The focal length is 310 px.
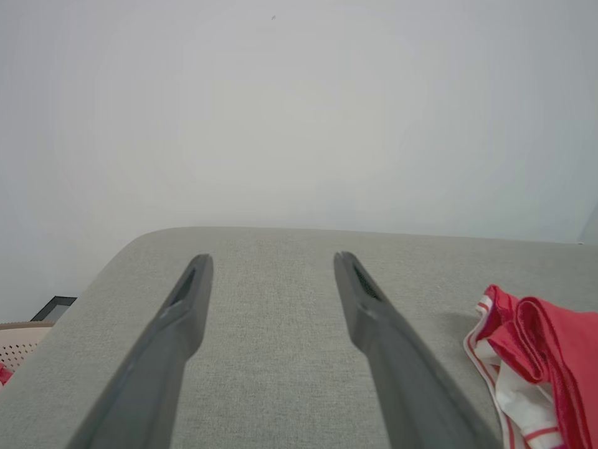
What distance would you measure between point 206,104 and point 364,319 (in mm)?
622

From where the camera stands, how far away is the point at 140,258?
0.457 metres

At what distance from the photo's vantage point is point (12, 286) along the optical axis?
2.473 ft

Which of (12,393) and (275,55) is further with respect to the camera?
(275,55)

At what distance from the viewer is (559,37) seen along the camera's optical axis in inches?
22.30

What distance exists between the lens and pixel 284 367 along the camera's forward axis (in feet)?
0.943

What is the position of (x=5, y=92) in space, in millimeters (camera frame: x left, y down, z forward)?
(611, -275, 563)

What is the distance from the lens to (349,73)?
584mm

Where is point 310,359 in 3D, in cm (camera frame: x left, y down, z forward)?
(-1.1, 12.9, 29.7)

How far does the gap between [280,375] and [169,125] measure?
55.1 cm

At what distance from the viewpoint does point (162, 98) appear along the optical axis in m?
0.592

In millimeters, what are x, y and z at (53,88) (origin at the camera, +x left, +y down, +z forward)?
(502, -278, 568)

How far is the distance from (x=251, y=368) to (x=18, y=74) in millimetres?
731

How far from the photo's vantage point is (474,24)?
545 mm

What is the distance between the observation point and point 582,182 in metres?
0.735

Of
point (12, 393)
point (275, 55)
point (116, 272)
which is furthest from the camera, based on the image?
point (275, 55)

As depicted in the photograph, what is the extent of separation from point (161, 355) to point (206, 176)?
0.652 m

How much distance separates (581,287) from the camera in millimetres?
416

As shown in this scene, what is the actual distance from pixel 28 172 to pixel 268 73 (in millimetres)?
606

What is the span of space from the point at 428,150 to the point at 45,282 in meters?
1.099

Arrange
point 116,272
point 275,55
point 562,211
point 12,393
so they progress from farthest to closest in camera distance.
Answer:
point 562,211
point 275,55
point 116,272
point 12,393

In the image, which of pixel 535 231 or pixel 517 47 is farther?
pixel 535 231

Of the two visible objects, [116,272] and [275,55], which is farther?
[275,55]
